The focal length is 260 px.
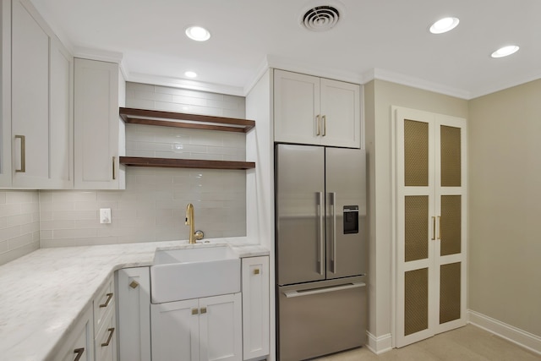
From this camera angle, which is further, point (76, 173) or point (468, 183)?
point (468, 183)

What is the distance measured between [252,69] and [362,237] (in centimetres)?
178

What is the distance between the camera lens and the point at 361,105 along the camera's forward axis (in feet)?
8.05

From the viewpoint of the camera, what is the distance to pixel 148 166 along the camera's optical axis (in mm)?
2354

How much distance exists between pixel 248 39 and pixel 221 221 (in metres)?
1.64

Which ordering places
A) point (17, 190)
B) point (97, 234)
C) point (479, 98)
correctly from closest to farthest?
point (17, 190) → point (97, 234) → point (479, 98)

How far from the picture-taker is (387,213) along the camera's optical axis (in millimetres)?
2365

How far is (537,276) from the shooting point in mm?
2324

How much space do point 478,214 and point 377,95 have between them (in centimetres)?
173

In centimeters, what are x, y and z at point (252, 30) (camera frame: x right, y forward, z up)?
(-12, 174, 100)

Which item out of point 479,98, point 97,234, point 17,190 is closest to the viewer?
point 17,190

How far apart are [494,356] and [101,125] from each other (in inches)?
148

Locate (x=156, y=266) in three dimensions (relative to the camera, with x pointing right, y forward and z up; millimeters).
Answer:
(-796, 1826, -603)

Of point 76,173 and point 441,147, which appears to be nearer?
point 76,173

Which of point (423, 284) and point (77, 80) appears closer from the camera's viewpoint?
point (77, 80)

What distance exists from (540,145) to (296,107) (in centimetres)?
220

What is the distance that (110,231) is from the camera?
7.45ft

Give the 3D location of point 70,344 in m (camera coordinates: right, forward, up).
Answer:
(-0.75, 0.99, -0.62)

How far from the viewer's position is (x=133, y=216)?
7.69 feet

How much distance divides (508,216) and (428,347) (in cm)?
146

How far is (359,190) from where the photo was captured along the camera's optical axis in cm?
231

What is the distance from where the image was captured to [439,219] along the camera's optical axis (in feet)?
8.44

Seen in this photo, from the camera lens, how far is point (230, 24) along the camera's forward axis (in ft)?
5.45
